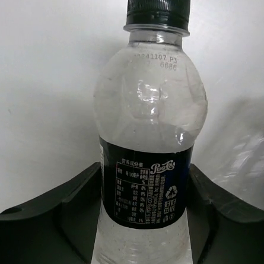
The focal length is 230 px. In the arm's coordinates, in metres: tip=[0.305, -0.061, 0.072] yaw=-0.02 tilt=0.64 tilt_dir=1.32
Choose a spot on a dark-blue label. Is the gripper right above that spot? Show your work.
Dark-blue label: pixel (147, 190)
Spot straight below the gripper: (143, 168)
Error right in the picture ≈ -0.003 m
Error up in the picture ≈ 0.005 m (measured parallel to the ground, though from here the point appears below the landing spot)
Picture right, in the arm's axes = (cos(yaw), sin(yaw)) = (cos(-0.02), sin(-0.02)) = (1.000, -0.020)
Picture up, in the arm's axes = (-sin(yaw), cos(yaw)) = (0.020, 1.000)
Move = error right × picture right + error up × picture up = -0.003 × (1.000, -0.020) + 0.005 × (0.020, 1.000) = (-0.003, 0.005) m
New position = tip + move = (0.305, -0.061) + (-0.003, 0.005) = (0.302, -0.056) m
Distance to move = √((-0.003)² + 0.005²) = 0.006 m
Lined up (within 0.02 m)? 0.006 < 0.02, so yes
